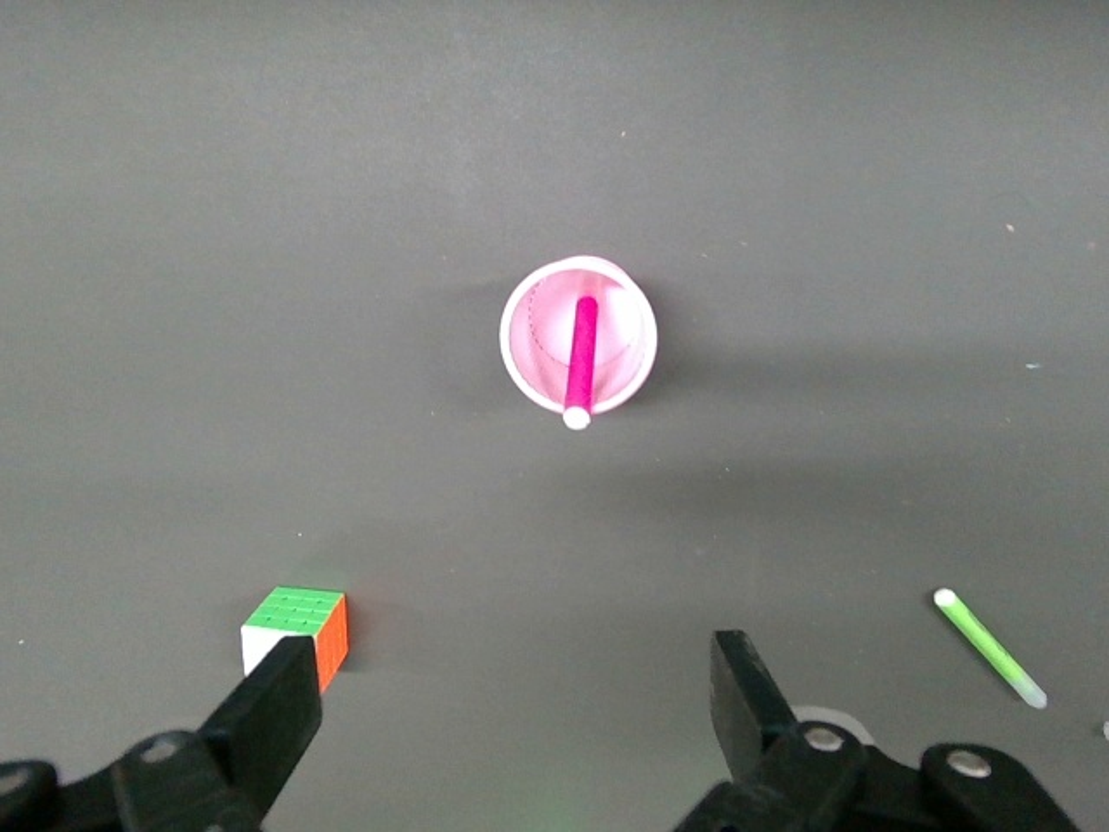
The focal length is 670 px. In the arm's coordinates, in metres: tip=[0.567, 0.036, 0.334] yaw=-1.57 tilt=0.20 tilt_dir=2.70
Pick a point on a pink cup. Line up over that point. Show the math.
Pink cup: pixel (544, 325)
Spot straight below the gripper: (576, 424)
Gap right in the picture ≈ -0.029 m
Gap up in the picture ≈ 0.044 m
Picture right, in the arm's axes = (cos(yaw), sin(yaw)) = (cos(-1.57), sin(-1.57)) = (0.001, -1.000)
Picture up, in the arm's axes = (-sin(yaw), cos(yaw)) = (1.000, 0.001)
Move = gap right * picture right + gap up * picture up = -0.029 * (0.001, -1.000) + 0.044 * (1.000, 0.001) = (0.044, 0.029) m
Target = tip + move = (0.567, 0.036) + (0.044, 0.029) = (0.611, 0.065) m
Distance to move = sqrt(0.044^2 + 0.029^2) = 0.053 m
Lined up already (within 0.02 m)? 0.053 >= 0.02, so no
